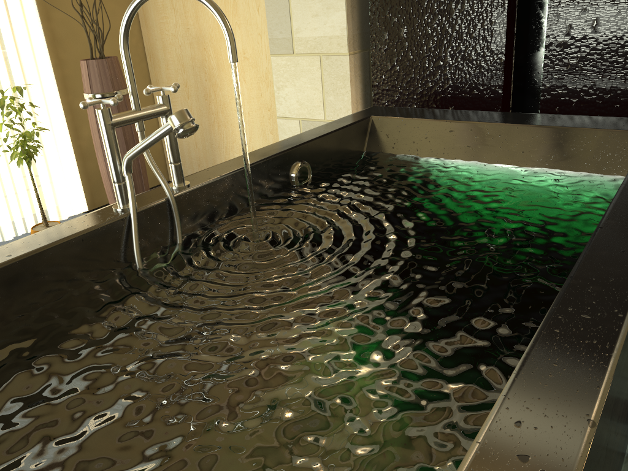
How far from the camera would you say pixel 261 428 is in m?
0.72

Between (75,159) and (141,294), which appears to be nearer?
(141,294)

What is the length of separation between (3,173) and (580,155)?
2930 millimetres

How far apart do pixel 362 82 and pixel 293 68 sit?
1.14ft

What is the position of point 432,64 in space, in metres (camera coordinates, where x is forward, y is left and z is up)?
(2.24, -0.49, 0.67)

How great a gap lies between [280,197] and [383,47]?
43.9 inches

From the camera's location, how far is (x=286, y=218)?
4.60ft

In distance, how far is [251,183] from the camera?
125 centimetres

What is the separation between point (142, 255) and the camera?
1254 millimetres

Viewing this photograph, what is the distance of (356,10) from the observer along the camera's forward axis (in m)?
2.43

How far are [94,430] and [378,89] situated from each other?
2002mm

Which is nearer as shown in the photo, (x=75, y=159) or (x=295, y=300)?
(x=295, y=300)

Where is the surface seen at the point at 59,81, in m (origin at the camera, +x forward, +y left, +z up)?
(3.28, 1.53, 0.88)

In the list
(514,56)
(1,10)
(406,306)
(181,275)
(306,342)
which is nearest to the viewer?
(306,342)

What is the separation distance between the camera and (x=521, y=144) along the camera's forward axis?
1.68m

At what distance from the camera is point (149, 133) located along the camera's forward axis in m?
3.86

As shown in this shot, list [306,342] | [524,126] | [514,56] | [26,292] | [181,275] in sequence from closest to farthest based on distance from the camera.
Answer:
[306,342] → [26,292] → [181,275] → [524,126] → [514,56]

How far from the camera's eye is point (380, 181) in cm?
164

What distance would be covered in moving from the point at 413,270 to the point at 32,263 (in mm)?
745

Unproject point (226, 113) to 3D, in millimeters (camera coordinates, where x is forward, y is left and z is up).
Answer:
(3473, 558, 728)

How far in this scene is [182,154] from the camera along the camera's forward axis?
153 inches

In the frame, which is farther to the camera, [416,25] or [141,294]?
[416,25]

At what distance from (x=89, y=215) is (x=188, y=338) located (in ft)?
1.50
